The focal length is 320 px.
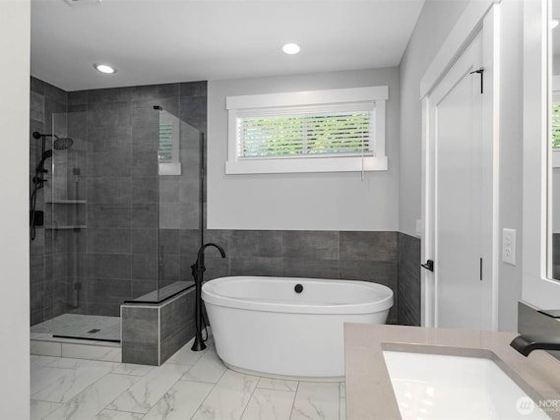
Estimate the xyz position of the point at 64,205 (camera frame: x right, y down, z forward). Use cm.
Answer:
(-201, -5, 305)

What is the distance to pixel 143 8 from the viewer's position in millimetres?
2137

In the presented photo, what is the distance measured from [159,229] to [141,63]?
4.98ft

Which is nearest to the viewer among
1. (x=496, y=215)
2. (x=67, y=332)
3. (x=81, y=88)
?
(x=496, y=215)

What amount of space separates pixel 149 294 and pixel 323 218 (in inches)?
66.1

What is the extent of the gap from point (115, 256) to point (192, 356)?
1.23 m

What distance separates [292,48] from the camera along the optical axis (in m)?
2.60

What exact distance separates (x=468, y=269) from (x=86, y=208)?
10.5ft

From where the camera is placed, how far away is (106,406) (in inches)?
77.8

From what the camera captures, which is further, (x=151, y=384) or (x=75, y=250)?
(x=75, y=250)

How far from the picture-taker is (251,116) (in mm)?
3218

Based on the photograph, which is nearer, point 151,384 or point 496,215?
point 496,215

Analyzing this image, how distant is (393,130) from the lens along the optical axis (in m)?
2.92

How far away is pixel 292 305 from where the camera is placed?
7.13 ft

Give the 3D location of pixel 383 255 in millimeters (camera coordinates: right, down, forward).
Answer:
(971, 424, 2937)

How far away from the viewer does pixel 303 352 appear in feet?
7.10

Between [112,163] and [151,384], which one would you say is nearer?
[151,384]

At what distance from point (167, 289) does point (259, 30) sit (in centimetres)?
224

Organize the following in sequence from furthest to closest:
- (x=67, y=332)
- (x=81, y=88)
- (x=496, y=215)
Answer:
(x=81, y=88)
(x=67, y=332)
(x=496, y=215)

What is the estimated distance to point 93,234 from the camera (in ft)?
10.2

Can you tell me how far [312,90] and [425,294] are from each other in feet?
6.93

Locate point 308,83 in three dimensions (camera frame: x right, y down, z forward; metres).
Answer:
(0.28, -1.23, 3.08)

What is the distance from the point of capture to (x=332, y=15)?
218 centimetres
